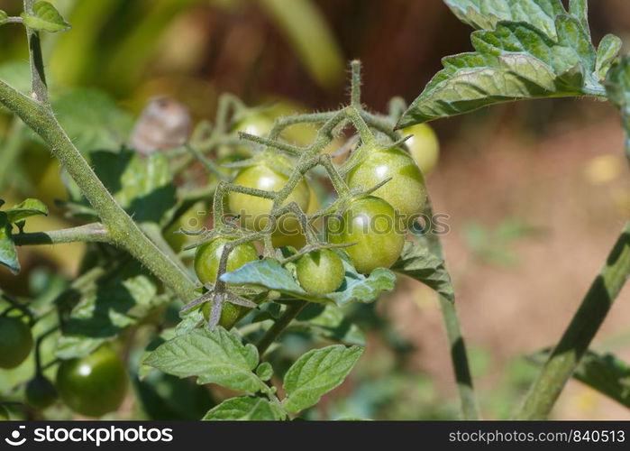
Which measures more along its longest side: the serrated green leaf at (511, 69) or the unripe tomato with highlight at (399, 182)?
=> The serrated green leaf.
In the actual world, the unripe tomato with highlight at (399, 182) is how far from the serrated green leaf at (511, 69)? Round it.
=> Approximately 5 centimeters.
